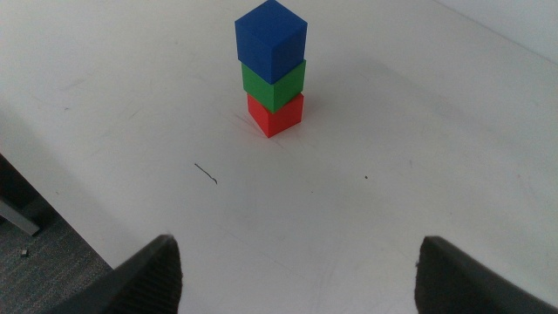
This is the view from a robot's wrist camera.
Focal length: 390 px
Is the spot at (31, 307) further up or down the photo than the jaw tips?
down

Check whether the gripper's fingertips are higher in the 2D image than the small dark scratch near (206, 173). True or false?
false

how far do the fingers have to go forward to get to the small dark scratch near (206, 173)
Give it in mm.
319

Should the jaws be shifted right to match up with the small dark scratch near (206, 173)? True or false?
false

